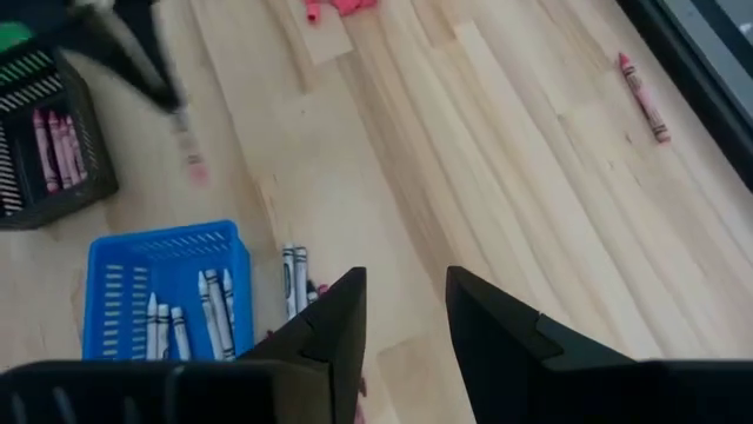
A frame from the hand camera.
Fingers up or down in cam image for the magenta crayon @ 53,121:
Up.
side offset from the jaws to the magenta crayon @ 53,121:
32.0 centimetres left.
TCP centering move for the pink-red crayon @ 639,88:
22.9 centimetres right and 4.2 centimetres up.
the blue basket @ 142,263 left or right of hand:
Left.
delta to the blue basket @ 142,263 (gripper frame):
20.0 centimetres left, 9.1 centimetres down and 18.2 centimetres forward.
